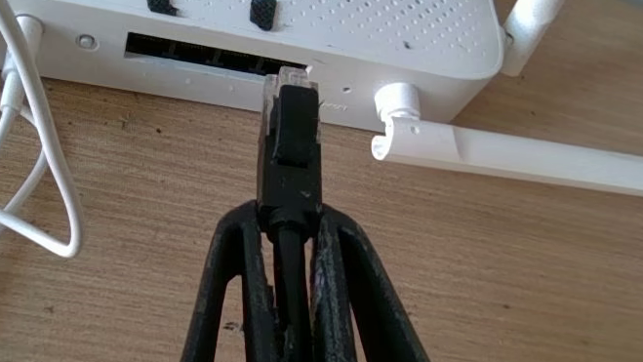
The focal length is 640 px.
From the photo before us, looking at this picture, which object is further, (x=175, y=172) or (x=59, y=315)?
(x=175, y=172)

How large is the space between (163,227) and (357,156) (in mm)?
74

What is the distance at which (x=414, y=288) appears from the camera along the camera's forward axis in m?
0.20

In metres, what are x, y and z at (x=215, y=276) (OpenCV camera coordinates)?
(-0.018, 0.016, 0.102)

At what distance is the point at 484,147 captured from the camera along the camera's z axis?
0.21 meters

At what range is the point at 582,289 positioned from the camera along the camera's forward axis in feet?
0.74

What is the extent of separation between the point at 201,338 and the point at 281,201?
0.03 meters

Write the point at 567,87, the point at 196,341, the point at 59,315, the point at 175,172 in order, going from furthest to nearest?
the point at 567,87
the point at 175,172
the point at 59,315
the point at 196,341

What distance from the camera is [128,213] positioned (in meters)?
0.18

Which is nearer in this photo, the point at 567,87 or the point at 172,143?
the point at 172,143

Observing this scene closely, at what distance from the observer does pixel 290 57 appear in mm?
192

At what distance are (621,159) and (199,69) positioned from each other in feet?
0.47

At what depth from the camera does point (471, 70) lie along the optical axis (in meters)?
0.21

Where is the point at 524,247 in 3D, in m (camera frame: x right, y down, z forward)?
(0.068, 0.023, 0.227)

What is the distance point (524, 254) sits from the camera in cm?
22.5

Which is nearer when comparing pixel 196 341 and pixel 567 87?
pixel 196 341

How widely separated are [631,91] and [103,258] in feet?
0.78

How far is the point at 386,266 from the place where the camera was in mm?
202

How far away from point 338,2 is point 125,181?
84 millimetres

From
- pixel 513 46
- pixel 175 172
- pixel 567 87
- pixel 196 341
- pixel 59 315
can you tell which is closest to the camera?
pixel 196 341

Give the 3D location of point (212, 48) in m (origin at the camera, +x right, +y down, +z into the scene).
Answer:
(-0.033, -0.040, 0.194)

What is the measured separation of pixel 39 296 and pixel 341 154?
0.355 feet

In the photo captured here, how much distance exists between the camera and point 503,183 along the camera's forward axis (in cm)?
23.9
